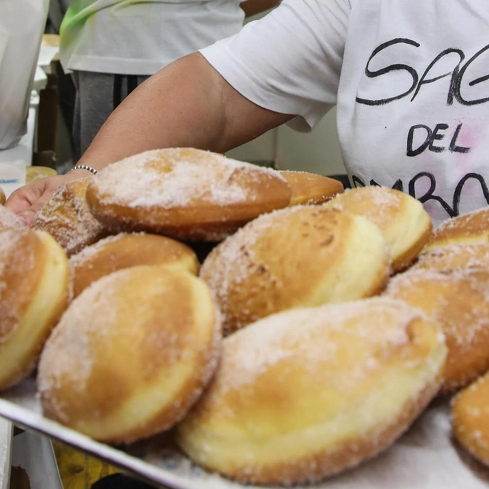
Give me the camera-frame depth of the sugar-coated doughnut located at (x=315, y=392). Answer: about 34.7 cm
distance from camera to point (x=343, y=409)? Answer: about 34.5 cm
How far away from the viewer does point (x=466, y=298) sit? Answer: about 39.2 cm
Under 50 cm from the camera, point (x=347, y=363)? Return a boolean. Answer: true
